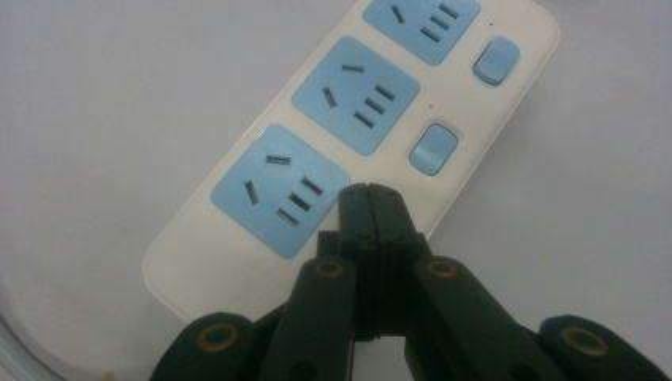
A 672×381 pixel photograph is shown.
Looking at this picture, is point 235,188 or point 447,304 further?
point 235,188

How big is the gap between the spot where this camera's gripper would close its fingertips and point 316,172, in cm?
2.0

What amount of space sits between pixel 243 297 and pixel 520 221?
0.376ft

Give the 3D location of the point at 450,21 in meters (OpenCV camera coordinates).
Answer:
(0.043, -0.063, 0.128)

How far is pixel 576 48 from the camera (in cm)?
16.2

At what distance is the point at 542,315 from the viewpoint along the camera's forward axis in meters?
0.137

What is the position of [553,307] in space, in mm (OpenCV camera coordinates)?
(88, 47, 138)

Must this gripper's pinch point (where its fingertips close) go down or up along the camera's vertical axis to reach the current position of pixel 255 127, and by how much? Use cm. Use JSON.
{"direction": "up", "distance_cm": 2.8}

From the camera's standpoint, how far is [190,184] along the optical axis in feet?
0.465

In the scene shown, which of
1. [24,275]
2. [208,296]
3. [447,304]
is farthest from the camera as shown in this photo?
[24,275]

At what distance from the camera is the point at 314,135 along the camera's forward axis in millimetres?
117

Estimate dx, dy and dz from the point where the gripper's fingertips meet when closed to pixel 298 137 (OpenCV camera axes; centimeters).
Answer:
(-2.1, -2.4, 0.4)

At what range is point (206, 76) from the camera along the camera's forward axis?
0.497 feet

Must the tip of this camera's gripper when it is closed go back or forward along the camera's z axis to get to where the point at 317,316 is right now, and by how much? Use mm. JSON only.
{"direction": "back", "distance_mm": 54}

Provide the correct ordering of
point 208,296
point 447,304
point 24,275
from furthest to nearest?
point 24,275
point 208,296
point 447,304

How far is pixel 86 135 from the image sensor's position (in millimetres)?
144

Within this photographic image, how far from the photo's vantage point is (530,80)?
12.5cm

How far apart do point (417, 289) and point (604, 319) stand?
119 millimetres

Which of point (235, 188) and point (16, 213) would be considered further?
point (16, 213)

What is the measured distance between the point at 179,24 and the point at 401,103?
0.362ft

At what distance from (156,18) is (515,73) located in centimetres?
15.5

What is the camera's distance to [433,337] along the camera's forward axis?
2.43 inches

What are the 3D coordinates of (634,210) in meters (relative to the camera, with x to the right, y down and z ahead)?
(0.129, 0.009, 0.147)

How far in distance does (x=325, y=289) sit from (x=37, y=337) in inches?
5.16

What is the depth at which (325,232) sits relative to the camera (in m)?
0.102

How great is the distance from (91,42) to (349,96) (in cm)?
12.3
